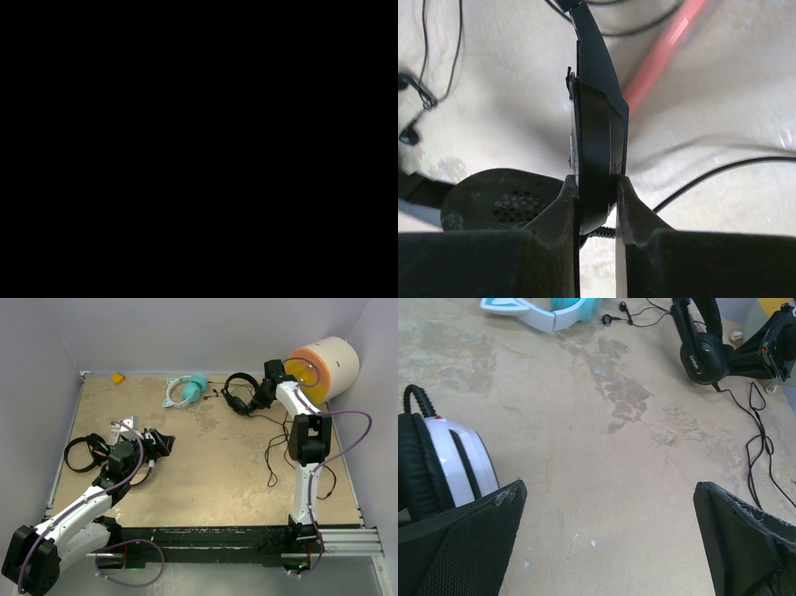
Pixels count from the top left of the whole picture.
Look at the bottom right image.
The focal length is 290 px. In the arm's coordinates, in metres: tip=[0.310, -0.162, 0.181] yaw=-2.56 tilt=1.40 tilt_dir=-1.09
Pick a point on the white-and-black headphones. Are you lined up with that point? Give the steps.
White-and-black headphones: at (445, 464)
Where the gripper would land if lowered vertically: (530, 542)
Error right in the image ≈ -0.081 m
Error up in the image ≈ 0.020 m
Image right, in the arm's axes = (cos(yaw), sin(yaw)) = (cos(-2.56), sin(-2.56)) = (-0.836, -0.549)
Image up, in the arm's axes = (-sin(yaw), cos(yaw)) = (0.549, -0.836)
Move = error right × image right + error up × image up = -0.081 × (-0.836, -0.549) + 0.020 × (0.549, -0.836) = (0.079, 0.028) m
New position = tip + move = (0.310, -0.162) + (0.079, 0.028) = (0.389, -0.134) m
Length of the move = √(0.079² + 0.028²) = 0.084 m
Lined up (within 0.02 m)? 0.084 ≥ 0.02, so no
